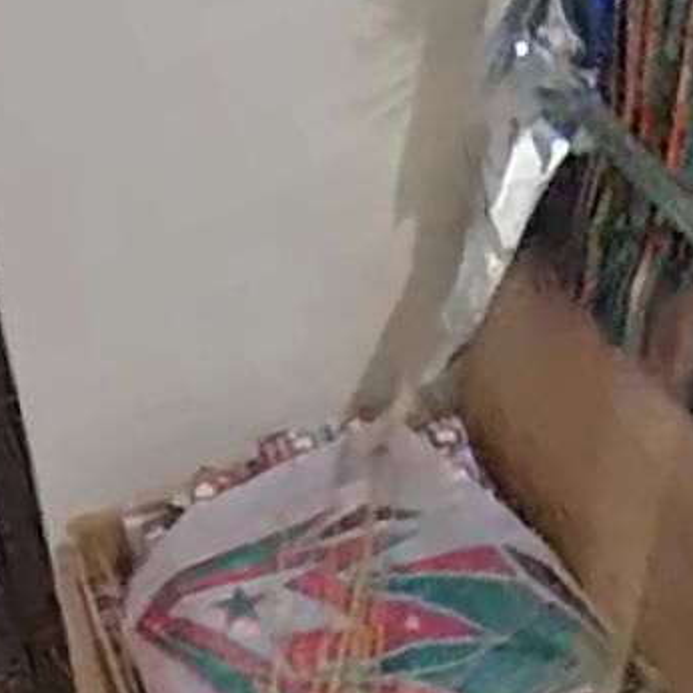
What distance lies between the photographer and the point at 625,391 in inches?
44.24

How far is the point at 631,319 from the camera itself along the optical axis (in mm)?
1093

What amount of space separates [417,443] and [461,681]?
0.295 meters

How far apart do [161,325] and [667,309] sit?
683 mm

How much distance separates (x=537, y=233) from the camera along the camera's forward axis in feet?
3.654

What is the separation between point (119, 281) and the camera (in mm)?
1513

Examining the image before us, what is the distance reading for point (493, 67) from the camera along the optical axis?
3.856ft

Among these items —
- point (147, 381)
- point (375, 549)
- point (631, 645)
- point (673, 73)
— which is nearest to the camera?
point (673, 73)

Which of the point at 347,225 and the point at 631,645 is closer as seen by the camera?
the point at 631,645

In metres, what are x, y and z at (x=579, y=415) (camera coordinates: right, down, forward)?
(0.205, 0.061, 1.150)

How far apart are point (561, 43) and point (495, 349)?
26.3 centimetres

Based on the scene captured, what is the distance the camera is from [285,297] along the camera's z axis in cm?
150.9

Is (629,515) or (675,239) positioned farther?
(629,515)

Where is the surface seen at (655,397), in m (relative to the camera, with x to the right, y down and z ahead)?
(0.263, 0.043, 1.109)

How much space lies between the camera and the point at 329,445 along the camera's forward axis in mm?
1378

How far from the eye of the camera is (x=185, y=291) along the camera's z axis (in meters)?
1.522

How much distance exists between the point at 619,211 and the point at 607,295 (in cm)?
7.2

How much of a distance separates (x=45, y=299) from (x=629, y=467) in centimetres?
71.8

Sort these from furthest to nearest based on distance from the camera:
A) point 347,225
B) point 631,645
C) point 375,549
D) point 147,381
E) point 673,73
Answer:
point 147,381 → point 347,225 → point 375,549 → point 631,645 → point 673,73

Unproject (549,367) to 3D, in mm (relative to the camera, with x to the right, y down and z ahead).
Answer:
(177, 18, 1145)

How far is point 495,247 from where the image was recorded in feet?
3.662

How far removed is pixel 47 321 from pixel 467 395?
0.549 meters

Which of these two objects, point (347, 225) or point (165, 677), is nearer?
point (165, 677)
